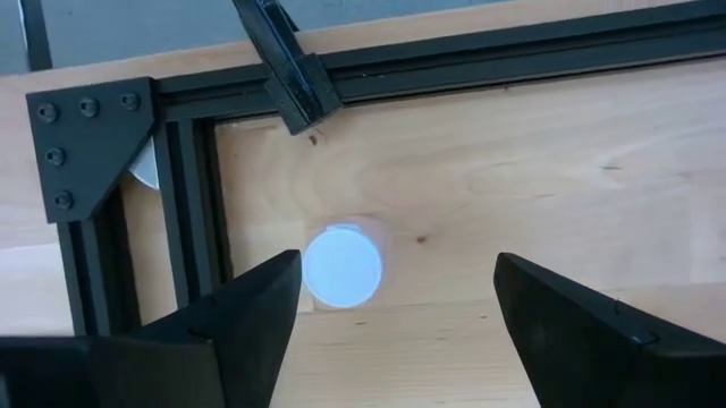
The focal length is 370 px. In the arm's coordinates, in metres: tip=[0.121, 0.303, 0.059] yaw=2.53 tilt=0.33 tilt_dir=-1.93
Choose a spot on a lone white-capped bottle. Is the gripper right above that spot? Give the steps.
Lone white-capped bottle: pixel (344, 266)
Going straight down, the gripper lands at: (400, 244)
Error right in the picture ≈ -0.019 m
Error up in the picture ≈ 0.000 m
Picture right, in the arm's axes = (cos(yaw), sin(yaw)) = (cos(2.53), sin(2.53)) = (-0.819, 0.574)
Picture up, in the arm's axes = (-sin(yaw), cos(yaw)) = (-0.574, -0.819)
Move = error right × picture right + error up × picture up = -0.019 × (-0.819, 0.574) + 0.000 × (-0.574, -0.819) = (0.016, -0.011) m
New position = tip + move = (0.121, 0.303) + (0.016, -0.011) = (0.137, 0.292) m
Distance to move = √(0.016² + (-0.011)²) = 0.019 m
Lined up (within 0.02 m)? 0.019 < 0.02, so yes
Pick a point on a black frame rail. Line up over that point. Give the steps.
Black frame rail: pixel (182, 215)
Going straight down, the gripper lands at: (400, 244)
Error right in the picture ≈ -0.100 m
Error up in the picture ≈ 0.014 m
Picture right, in the arm's axes = (cos(yaw), sin(yaw)) = (cos(2.53), sin(2.53)) = (-0.819, 0.574)
Picture up, in the arm's axes = (-sin(yaw), cos(yaw)) = (-0.574, -0.819)
Move = error right × picture right + error up × picture up = -0.100 × (-0.819, 0.574) + 0.014 × (-0.574, -0.819) = (0.074, -0.069) m
New position = tip + move = (0.121, 0.303) + (0.074, -0.069) = (0.195, 0.234) m
Distance to move = √(0.074² + (-0.069)²) = 0.101 m
Already lined up (within 0.02 m)? 0.101 ≥ 0.02, so no
